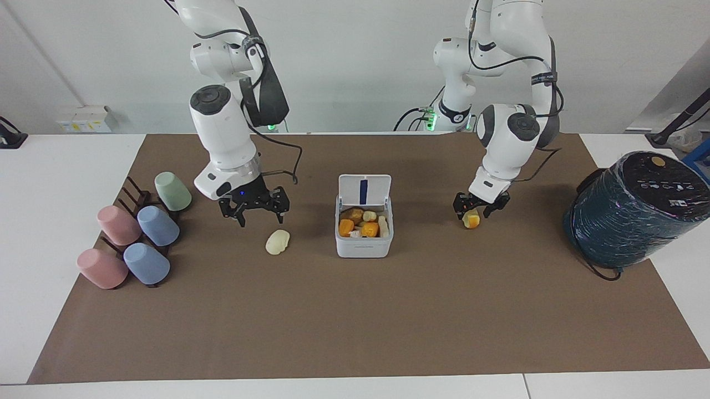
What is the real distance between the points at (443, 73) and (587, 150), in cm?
58.5
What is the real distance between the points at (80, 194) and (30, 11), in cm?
101.2
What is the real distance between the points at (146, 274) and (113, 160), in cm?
51.6
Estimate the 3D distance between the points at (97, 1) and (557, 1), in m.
1.985
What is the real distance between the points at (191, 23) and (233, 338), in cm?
70.7
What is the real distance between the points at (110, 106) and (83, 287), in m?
1.373
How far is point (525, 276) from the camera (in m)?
0.930
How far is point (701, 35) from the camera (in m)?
1.691
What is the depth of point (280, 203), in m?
0.799
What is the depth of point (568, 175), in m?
1.148
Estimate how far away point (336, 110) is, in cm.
195.5
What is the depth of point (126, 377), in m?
0.771
